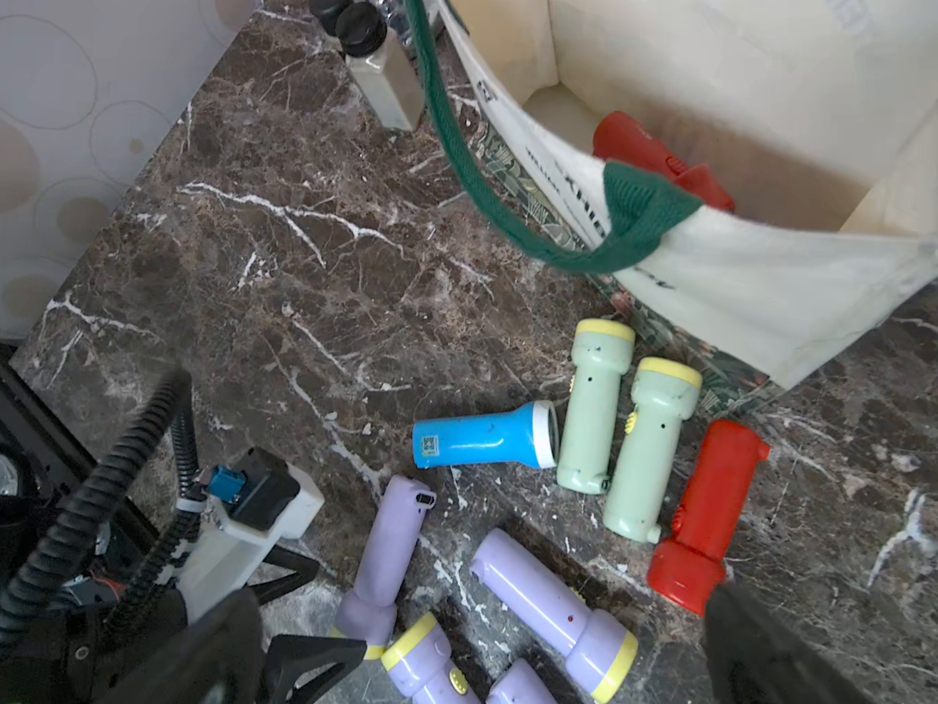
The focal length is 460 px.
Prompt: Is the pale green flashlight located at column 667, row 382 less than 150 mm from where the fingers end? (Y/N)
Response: N

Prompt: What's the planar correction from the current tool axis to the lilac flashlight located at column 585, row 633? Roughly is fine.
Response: right by 68 mm; down by 202 mm

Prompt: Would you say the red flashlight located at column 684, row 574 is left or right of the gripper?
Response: right

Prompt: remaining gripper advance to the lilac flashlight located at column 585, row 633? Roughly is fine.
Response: 130 mm

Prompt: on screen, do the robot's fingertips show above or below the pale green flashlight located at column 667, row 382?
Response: below

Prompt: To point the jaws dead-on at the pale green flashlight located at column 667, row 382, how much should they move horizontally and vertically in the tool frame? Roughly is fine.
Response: right by 130 mm; down by 74 mm

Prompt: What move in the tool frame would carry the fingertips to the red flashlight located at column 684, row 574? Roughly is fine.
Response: right by 130 mm; down by 164 mm; forward by 143 mm

